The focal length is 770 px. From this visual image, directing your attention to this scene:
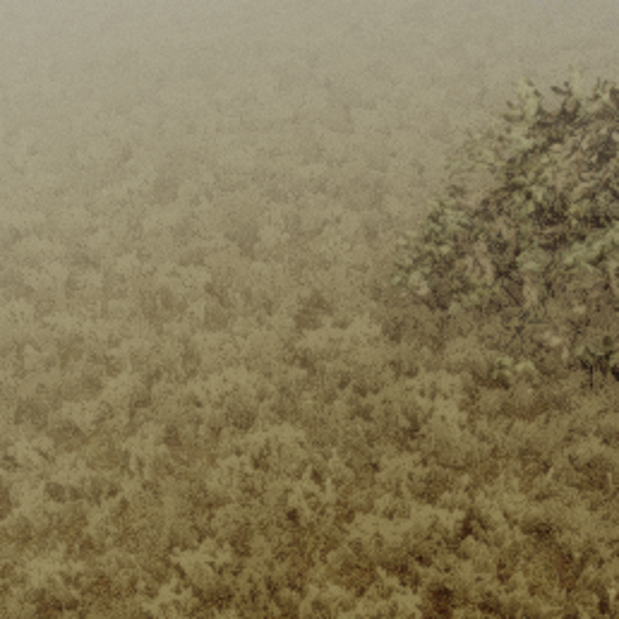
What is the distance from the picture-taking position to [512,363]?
30.6ft

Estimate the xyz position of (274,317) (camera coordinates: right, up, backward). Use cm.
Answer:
(-49, -10, -1004)

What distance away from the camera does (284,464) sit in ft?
27.9

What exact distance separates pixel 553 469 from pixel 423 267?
2862mm

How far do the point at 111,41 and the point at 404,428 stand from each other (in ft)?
43.3

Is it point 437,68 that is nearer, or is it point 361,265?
point 361,265

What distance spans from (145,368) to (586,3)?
15.1m

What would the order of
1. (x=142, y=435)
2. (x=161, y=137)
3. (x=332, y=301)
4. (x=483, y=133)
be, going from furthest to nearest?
(x=161, y=137) → (x=332, y=301) → (x=483, y=133) → (x=142, y=435)

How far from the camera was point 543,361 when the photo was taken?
10.1 m

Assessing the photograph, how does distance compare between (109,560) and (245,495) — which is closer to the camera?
(109,560)

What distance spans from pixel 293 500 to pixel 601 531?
2824 millimetres

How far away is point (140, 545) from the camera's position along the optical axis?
7780mm

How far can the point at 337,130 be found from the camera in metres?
14.7

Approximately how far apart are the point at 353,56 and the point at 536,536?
12159 mm

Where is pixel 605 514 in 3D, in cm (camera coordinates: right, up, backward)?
(294, -205, -818)

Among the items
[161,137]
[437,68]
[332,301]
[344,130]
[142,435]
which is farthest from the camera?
[437,68]

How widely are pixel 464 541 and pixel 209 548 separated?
2441 millimetres

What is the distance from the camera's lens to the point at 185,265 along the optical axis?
11521mm

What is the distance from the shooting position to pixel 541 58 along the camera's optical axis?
1664 cm

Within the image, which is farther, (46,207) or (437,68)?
(437,68)

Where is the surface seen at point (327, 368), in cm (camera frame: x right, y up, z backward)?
(18, -71, -949)

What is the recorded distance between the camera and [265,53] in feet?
56.8

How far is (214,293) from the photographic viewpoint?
1107 cm
